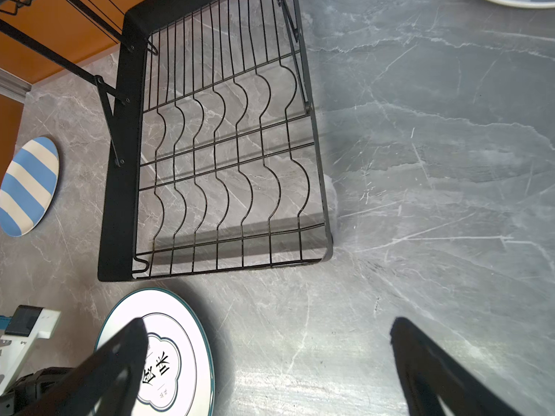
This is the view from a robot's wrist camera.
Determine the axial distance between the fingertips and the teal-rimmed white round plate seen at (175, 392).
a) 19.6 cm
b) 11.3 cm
b
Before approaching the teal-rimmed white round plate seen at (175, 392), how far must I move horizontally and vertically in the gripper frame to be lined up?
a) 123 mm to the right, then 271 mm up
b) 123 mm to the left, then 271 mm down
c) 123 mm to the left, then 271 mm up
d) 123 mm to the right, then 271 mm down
b
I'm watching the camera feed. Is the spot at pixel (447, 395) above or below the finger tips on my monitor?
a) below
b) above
a
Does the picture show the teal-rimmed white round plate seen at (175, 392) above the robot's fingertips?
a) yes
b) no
b
